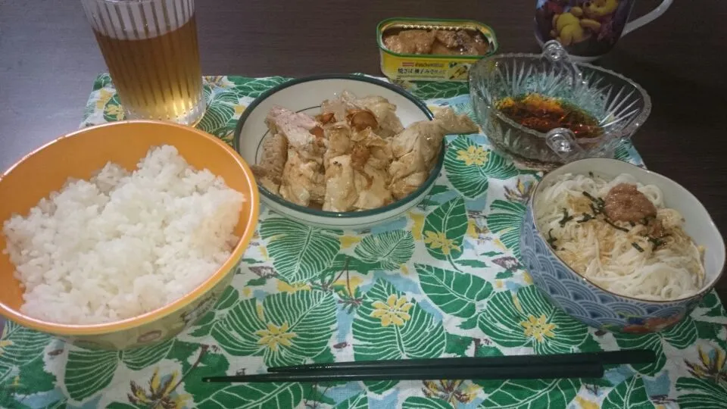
What's the distance from my viewpoint to the glass dish with sauce? Roughly is fine.
Around 47 cm
depth from camera for the open tin can
Roughly is fine.
Around 49 cm
So how far away from us is the spot at column 335, row 204 in this picture? Roughly is fine.
Around 39 cm
The cooked chicken piece @ column 422, row 149 and the pair of chopsticks: which of them is farther from the lens?
The cooked chicken piece
Could you estimate how far the blue patterned noodle bowl @ column 588, row 293 is from the camera? Roughly is fine.
Around 34 cm
